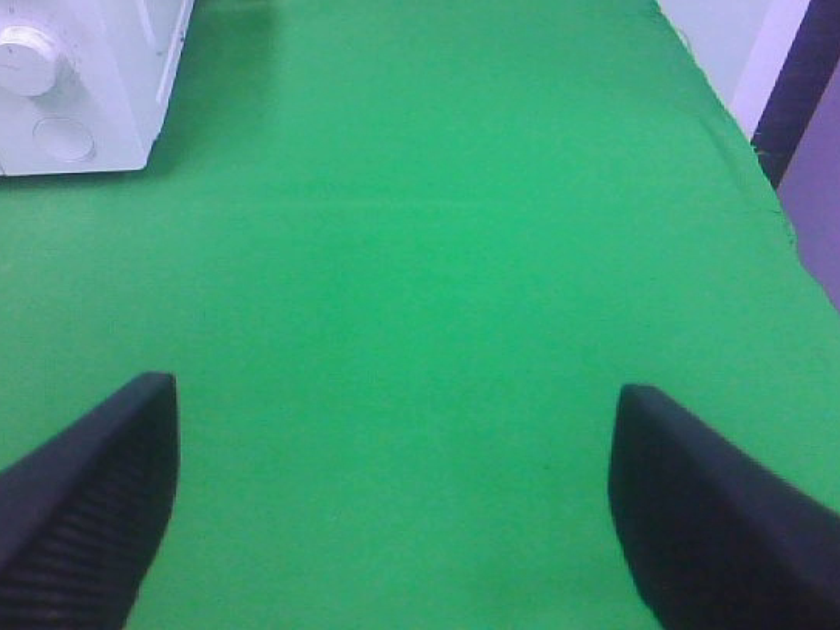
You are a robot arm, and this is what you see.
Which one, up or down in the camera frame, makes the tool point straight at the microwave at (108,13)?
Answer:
Up
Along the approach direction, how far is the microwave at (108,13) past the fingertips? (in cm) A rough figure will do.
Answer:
37cm
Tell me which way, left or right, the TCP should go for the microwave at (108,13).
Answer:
Left
